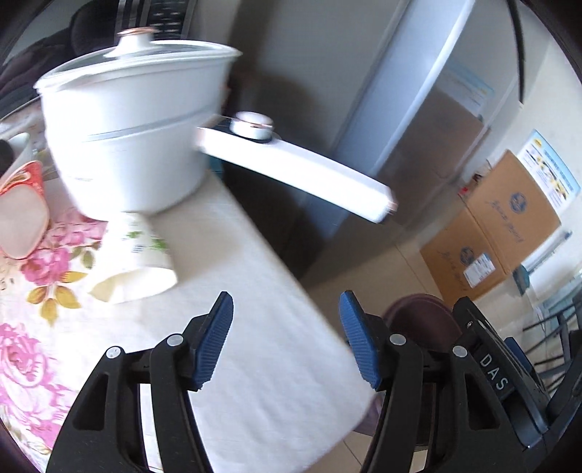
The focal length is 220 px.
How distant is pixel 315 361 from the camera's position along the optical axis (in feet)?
0.619

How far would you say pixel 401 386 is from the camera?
5.1cm

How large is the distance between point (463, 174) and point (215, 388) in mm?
871

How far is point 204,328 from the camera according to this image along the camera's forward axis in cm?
8.3

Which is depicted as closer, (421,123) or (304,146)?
(421,123)

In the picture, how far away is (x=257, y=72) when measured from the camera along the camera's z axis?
38.1 centimetres

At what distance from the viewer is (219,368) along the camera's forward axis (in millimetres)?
161

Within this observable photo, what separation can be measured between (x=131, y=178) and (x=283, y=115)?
285mm

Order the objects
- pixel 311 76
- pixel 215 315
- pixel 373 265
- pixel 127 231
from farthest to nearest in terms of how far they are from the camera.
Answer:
pixel 373 265 > pixel 311 76 > pixel 127 231 > pixel 215 315

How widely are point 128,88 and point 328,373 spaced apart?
292mm

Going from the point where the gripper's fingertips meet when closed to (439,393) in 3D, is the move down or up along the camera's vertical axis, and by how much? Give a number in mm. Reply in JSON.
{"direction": "down", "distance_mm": 21}

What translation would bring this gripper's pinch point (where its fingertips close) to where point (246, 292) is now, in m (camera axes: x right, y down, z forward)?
(-0.039, 0.016, 0.083)

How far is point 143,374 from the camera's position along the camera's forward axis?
6.0cm

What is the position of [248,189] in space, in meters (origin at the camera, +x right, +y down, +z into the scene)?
(-0.096, -0.131, 0.549)

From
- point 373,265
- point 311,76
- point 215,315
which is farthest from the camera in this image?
point 373,265

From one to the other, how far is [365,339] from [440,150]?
0.360 metres

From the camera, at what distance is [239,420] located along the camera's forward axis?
0.137m

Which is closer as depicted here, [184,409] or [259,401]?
[184,409]

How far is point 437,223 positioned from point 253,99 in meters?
1.025

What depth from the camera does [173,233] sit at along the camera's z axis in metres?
0.226

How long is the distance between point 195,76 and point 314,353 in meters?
0.270

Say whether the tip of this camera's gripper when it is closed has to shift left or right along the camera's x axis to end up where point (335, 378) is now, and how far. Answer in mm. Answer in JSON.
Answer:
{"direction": "right", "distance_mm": 47}

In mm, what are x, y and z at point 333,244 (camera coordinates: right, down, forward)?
(78, 6, 369)

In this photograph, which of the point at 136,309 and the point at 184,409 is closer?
the point at 184,409

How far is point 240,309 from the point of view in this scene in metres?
0.201

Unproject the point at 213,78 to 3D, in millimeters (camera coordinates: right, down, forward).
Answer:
(-67, -150, 158)

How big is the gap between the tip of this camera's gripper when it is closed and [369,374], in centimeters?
7.1
